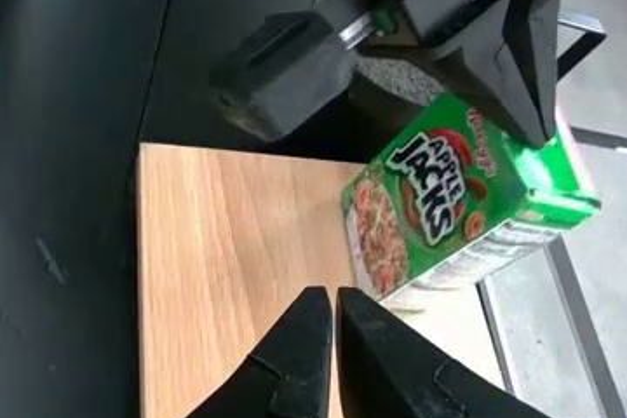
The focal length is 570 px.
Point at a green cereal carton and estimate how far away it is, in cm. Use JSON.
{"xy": [464, 197], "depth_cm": 24.9}
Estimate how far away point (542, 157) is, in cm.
23.1
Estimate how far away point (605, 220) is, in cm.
187.3
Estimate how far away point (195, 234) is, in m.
0.296
